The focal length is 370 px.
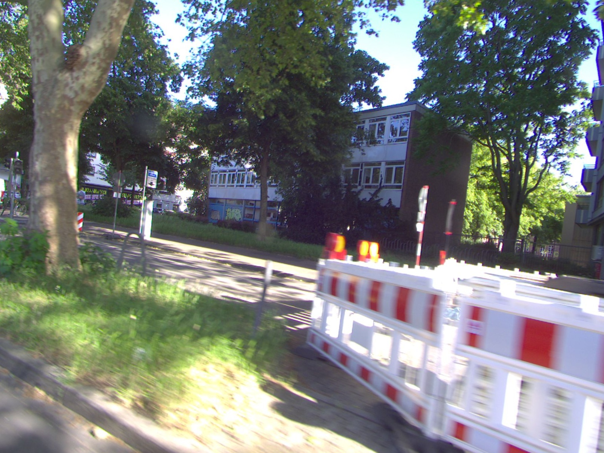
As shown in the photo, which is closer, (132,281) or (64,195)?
(64,195)

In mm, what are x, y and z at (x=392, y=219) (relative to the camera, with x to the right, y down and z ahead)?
(6740, -492, 27565)

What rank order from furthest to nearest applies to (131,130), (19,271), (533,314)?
1. (131,130)
2. (19,271)
3. (533,314)

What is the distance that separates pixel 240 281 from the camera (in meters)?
9.81

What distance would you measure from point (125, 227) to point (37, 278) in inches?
762

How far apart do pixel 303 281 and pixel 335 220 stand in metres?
14.2

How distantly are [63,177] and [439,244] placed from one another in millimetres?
26081

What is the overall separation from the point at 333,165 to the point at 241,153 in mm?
5542

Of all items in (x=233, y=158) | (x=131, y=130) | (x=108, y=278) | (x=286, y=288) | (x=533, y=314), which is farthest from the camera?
(x=131, y=130)

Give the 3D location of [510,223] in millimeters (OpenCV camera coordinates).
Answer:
(16393, -223, 28968)

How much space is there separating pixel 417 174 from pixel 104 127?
76.6 feet

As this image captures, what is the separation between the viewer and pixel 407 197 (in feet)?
97.5

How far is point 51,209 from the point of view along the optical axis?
5289mm

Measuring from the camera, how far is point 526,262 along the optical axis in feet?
76.7

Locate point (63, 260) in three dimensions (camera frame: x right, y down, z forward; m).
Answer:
(-3.31, 0.46, 5.23)

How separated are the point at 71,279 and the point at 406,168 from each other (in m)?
27.6

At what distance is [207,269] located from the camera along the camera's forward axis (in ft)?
37.7

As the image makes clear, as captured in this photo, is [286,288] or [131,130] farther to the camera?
[131,130]

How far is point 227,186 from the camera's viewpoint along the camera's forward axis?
5017cm

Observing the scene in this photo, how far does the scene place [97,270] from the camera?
18.6ft

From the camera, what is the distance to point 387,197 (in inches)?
1210

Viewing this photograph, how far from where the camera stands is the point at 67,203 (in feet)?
17.7

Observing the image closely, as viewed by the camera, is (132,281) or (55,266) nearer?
(55,266)
